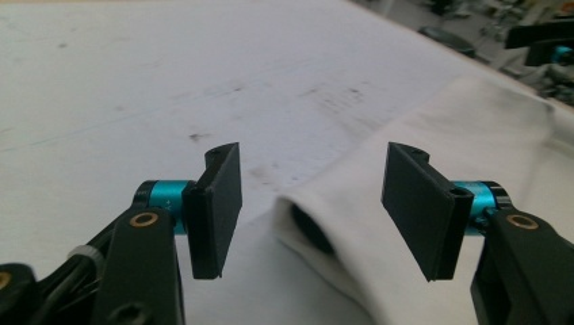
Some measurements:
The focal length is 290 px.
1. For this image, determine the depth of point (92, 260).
6 cm
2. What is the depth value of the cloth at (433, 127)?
29 cm
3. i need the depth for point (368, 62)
38 cm
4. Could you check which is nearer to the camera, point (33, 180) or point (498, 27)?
Point (33, 180)
